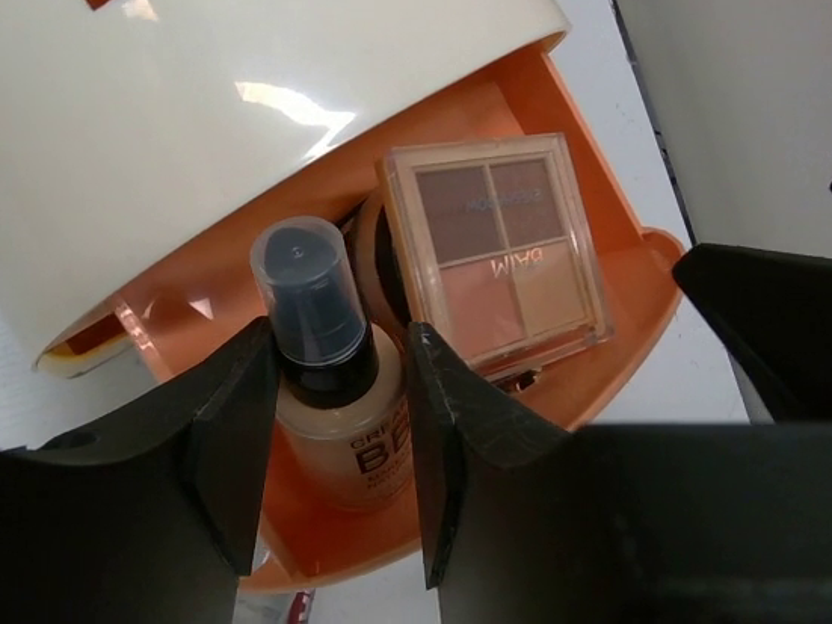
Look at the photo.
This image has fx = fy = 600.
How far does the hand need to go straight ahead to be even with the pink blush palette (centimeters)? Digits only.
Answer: 3.0
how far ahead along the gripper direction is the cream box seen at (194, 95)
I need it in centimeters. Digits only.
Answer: 2.9
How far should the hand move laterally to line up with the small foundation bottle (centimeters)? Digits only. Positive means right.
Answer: -0.2
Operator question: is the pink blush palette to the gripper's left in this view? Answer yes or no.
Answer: No.
